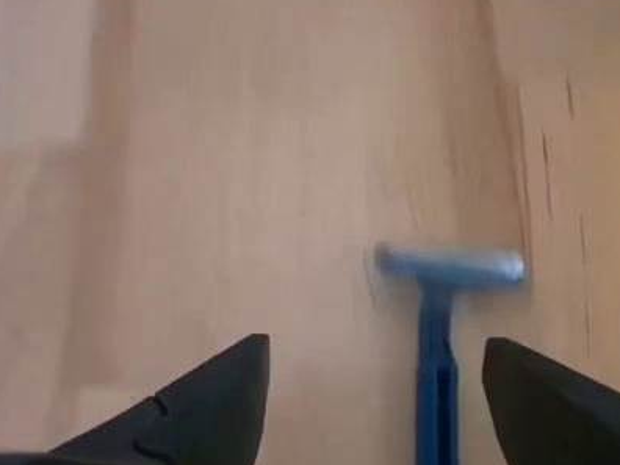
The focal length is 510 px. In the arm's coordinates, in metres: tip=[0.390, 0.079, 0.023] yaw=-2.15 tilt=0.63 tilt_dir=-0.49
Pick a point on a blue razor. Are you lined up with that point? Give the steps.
Blue razor: pixel (437, 335)
Spot straight below the gripper: (384, 366)
Offset right in the picture ≈ 0.015 m
Offset up in the picture ≈ 0.008 m
Picture right, in the arm's axes = (cos(yaw), sin(yaw)) = (cos(-2.15), sin(-2.15)) = (-0.547, -0.837)
Picture up, in the arm's axes = (-sin(yaw), cos(yaw)) = (0.837, -0.547)
Move = offset right × picture right + offset up × picture up = 0.015 × (-0.547, -0.837) + 0.008 × (0.837, -0.547) = (-0.002, -0.017) m
Goal = tip + move = (0.390, 0.079) + (-0.002, -0.017) = (0.388, 0.062) m
Distance to move = √((-0.002)² + (-0.017)²) = 0.017 m
Lined up (within 0.02 m)? 0.017 < 0.02, so yes
